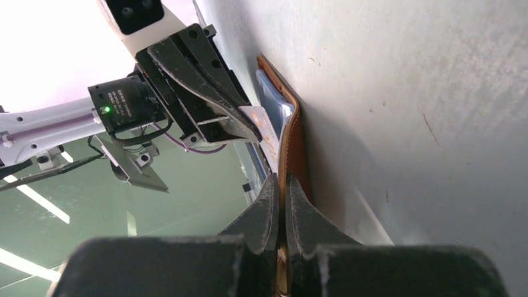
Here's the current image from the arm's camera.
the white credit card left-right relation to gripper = Left
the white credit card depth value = 215 mm
